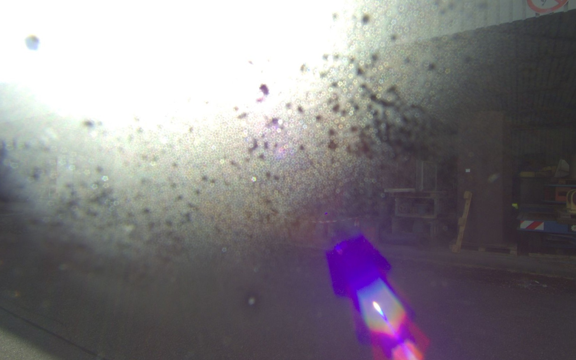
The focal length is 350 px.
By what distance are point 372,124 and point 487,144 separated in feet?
40.5

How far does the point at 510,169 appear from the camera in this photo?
751 cm

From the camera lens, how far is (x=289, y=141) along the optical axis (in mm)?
25139

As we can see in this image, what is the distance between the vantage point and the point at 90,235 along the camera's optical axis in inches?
351

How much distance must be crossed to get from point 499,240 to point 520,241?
1.96 meters

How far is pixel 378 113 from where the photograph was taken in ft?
56.2

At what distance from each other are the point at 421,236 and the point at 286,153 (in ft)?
62.3

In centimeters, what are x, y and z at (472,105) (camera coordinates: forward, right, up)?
(1472, 799, 310)

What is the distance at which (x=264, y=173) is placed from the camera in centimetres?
2199

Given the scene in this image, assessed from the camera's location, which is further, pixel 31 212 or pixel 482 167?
pixel 31 212

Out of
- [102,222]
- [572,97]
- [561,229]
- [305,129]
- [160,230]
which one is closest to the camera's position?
[561,229]

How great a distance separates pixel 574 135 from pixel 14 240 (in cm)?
2163

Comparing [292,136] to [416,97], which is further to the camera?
[292,136]

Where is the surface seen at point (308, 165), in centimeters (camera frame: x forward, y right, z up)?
(2431, 143, 98)

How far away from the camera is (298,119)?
1935 centimetres

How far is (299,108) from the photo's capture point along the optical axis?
56.7 ft

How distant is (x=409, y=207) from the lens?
25.2 feet

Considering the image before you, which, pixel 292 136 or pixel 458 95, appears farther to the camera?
pixel 292 136

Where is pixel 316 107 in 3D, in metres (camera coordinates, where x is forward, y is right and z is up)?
(16.87, 1.41, 3.39)

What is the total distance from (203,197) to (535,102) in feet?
44.4

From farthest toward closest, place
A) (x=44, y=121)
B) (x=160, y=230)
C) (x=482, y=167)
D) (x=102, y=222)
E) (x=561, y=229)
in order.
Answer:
(x=44, y=121), (x=102, y=222), (x=160, y=230), (x=482, y=167), (x=561, y=229)

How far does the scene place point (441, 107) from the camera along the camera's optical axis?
15439mm

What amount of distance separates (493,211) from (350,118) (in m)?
12.2
